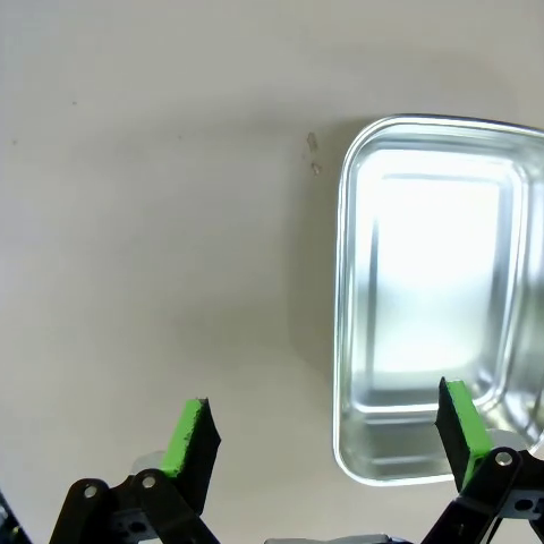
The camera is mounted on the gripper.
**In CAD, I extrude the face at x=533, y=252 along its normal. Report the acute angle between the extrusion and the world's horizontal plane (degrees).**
12°

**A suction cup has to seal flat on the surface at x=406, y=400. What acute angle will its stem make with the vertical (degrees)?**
2°

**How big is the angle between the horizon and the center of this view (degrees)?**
76°

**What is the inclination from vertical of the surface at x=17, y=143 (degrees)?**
90°

